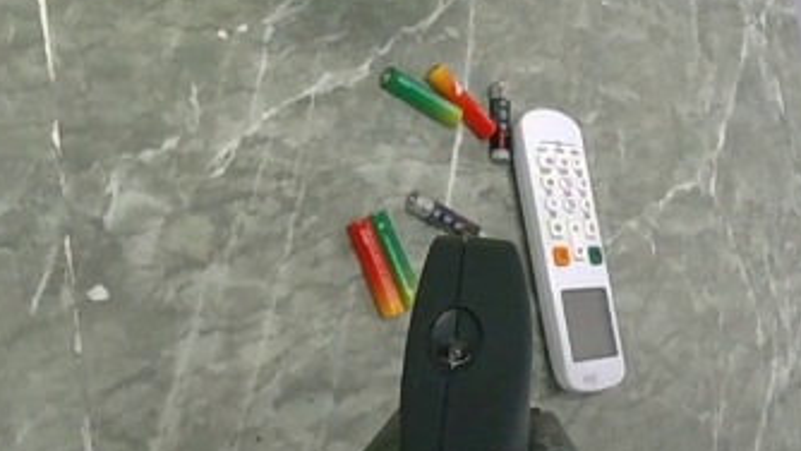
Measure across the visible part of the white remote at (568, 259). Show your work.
Physical span ~ 14.4 cm
Edge pixels: (541, 109), (593, 389)
Apparent span = sqrt((593 - 541)**2 + (389 - 109)**2) = 285 px
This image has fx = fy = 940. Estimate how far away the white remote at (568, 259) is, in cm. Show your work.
Depth = focal length * physical span / apparent span = 940 * 14.4 / 285 = 47.5 cm
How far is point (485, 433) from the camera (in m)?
0.102
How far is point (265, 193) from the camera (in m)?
0.377
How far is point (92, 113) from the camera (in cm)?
33.2
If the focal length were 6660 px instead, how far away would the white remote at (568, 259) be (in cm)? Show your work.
Depth = focal length * physical span / apparent span = 6660 * 14.4 / 285 = 336.5 cm
